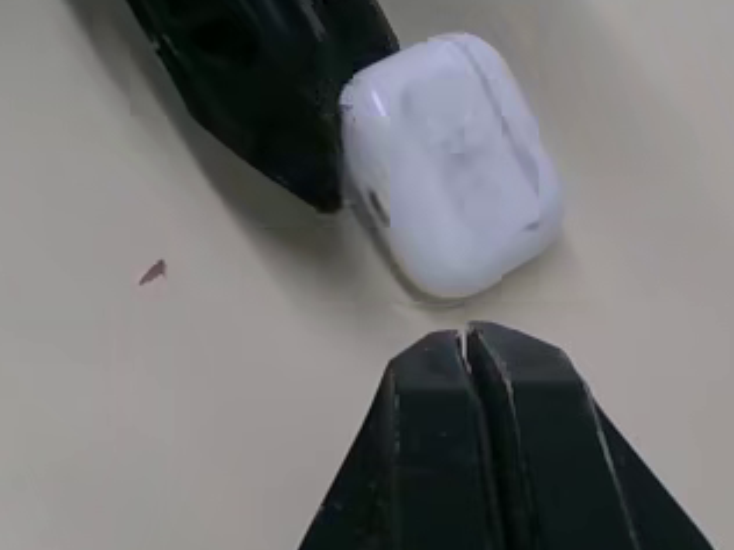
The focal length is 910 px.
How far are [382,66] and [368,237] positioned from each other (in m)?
0.042

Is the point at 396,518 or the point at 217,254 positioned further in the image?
the point at 217,254

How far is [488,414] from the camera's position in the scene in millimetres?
77

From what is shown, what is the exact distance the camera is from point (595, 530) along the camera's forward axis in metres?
0.065

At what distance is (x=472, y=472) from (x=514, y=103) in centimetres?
12.2

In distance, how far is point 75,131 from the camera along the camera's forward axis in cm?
19.5

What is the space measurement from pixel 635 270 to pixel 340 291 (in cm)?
6.9

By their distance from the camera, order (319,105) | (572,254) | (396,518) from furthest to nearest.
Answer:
(572,254) → (319,105) → (396,518)

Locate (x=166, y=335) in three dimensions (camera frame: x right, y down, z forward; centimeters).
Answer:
(-4.0, 1.2, 18.1)

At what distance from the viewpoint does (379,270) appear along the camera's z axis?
19.6 cm

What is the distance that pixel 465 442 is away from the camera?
0.072m

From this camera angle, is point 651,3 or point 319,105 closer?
point 319,105

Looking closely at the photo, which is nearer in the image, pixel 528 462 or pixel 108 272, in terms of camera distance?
pixel 528 462

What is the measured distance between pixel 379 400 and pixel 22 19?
0.526 ft

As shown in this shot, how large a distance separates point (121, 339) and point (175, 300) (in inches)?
0.52

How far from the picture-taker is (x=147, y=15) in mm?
167

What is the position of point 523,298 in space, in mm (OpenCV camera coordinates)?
(34, 5, 197)

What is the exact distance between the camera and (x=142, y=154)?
0.197 metres

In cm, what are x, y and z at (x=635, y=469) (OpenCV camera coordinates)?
(2.2, 1.6, 7.2)

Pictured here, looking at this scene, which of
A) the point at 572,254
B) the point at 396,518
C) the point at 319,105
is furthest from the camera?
the point at 572,254

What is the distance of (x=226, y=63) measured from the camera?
6.31 inches

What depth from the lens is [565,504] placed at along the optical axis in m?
0.066

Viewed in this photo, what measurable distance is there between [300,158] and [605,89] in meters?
0.098
